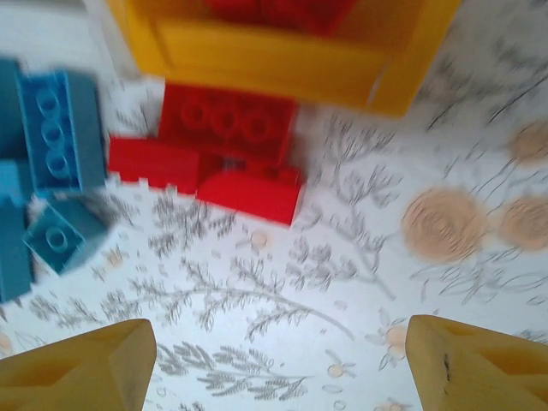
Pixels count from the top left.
Question: After exchanging the two side halves of this picture, would the right half contain the part of the orange-yellow container at (372, 68)?
Answer: no

Question: If a pan meant to centre the orange-yellow container at (372, 68) went the wrong way, which edge of the view would the orange-yellow container at (372, 68) drift toward, left or right?
Answer: right

